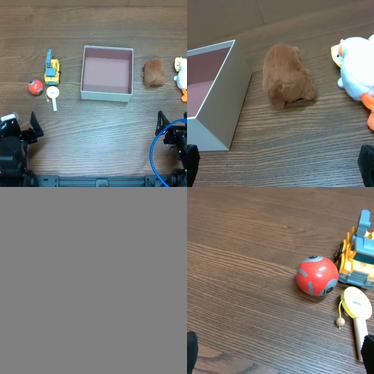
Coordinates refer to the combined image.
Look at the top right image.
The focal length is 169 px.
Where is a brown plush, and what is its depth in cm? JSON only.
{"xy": [287, 77], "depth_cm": 25.7}
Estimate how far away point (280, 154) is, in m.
0.24
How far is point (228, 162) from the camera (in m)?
0.26
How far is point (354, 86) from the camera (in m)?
0.24
